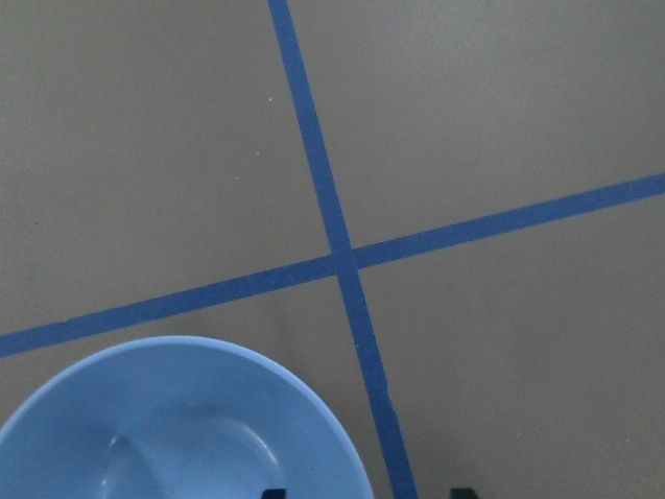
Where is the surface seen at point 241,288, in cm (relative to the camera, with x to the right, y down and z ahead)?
(-4.2, 1.8, 22.3)

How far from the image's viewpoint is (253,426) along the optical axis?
0.20 m

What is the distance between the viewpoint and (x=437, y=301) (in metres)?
0.22

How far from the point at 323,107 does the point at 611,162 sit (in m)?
0.14

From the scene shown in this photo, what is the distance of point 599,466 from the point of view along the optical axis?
0.20 metres

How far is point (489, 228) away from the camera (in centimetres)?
22.6

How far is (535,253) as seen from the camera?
0.22 m

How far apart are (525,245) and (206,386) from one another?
0.506ft

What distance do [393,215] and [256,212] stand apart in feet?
0.21

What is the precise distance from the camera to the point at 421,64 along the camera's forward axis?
0.809 feet

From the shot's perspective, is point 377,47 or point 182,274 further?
point 377,47

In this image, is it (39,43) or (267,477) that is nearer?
(267,477)

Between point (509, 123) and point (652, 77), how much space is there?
0.257 ft

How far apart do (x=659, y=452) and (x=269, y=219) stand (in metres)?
0.20

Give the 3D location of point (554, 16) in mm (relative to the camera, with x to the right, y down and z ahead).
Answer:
(116, -121, 252)

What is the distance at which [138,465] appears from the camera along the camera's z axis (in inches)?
7.89

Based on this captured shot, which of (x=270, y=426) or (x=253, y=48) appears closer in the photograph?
(x=270, y=426)

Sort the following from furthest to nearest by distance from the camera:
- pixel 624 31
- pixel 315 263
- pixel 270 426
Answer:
pixel 624 31 → pixel 315 263 → pixel 270 426

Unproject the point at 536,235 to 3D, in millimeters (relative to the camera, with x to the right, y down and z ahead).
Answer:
(95, -7, 226)

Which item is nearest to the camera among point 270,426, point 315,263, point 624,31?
point 270,426

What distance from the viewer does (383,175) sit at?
23.3 centimetres

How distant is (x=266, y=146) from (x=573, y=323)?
0.541 ft

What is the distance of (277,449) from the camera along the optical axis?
19.7 centimetres
